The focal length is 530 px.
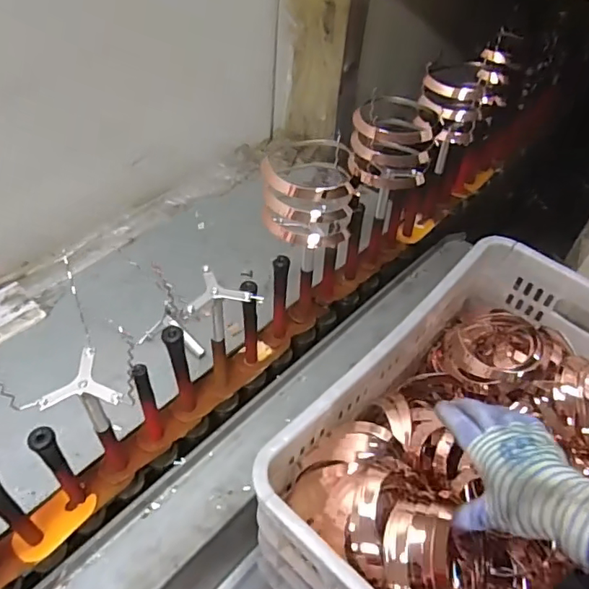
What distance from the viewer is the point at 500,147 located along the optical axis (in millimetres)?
1023

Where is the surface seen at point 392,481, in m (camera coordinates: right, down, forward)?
(0.100, 0.192, 0.541)

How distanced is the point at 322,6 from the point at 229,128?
0.869 ft

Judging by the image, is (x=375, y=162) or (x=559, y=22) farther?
(x=559, y=22)

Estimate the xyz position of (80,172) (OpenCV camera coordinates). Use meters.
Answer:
(-0.337, -0.191, 0.829)

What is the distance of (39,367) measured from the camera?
690 millimetres

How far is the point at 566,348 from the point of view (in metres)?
0.671

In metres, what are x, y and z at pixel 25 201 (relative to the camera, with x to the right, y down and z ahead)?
(-0.404, -0.139, 0.791)

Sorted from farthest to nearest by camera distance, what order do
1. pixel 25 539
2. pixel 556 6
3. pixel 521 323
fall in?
pixel 556 6, pixel 521 323, pixel 25 539

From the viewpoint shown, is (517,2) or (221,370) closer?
(221,370)

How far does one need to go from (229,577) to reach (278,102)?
823 mm

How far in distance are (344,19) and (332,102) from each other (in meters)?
0.144

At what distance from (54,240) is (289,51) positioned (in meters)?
0.538

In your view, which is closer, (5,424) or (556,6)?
(5,424)

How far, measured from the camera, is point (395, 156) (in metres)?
0.690

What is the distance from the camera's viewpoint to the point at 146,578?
544 mm

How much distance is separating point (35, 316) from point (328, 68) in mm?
632

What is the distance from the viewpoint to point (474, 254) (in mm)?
760

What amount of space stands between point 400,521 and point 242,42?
0.792 metres

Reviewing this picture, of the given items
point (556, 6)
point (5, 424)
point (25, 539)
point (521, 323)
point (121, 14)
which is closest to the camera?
point (25, 539)

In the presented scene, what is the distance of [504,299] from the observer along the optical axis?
32.30 inches

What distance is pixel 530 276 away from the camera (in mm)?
768

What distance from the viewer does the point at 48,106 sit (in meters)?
0.761
